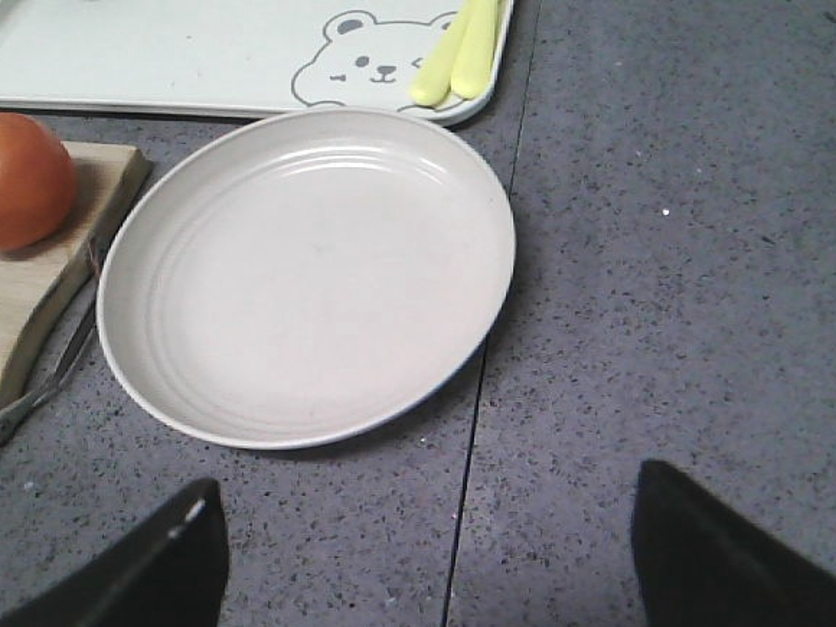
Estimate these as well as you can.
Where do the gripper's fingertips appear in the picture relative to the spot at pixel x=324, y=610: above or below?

above

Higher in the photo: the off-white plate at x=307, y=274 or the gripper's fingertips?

the off-white plate at x=307, y=274

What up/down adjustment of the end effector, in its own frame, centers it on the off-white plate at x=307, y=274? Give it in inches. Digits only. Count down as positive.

1.0

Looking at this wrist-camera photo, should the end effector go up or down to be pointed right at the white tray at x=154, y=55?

up

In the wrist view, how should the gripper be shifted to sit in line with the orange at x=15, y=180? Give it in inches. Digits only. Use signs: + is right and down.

-7.8, -0.7

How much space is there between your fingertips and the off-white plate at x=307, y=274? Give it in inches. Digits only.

9.8

